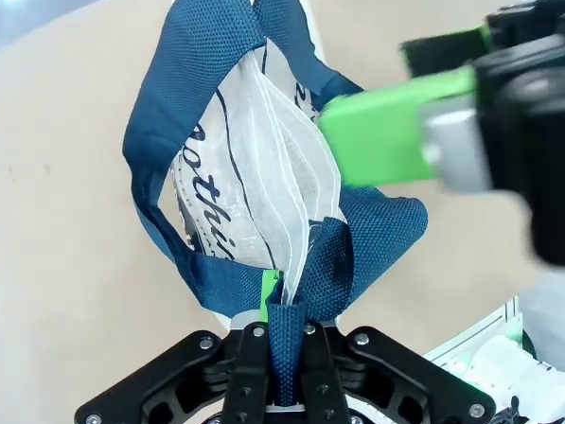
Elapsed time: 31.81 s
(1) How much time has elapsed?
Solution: The elapsed time is 31.81 s.
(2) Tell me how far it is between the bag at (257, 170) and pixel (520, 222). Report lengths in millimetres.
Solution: Roughly 525 mm.
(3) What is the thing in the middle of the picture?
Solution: A white bag with blue straps
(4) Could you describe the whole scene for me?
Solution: A white bag with dark script lettering and wide blue straps lies on a pale tan surface. A black gripper at the bottom has hold of part of the blue strap, and a second, blurry gripper with bright green tips comes in from the upper right. Some white and green items are partly visible in the lower right corner.
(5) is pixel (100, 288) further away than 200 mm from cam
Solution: yes
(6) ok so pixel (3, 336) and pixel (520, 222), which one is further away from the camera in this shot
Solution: Pixel (520, 222) is more distant.
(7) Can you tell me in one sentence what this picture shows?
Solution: A black gripper holds the blue strap of a white and blue bag on a pale surface, while another gripper with a green tip reaches in from the right.
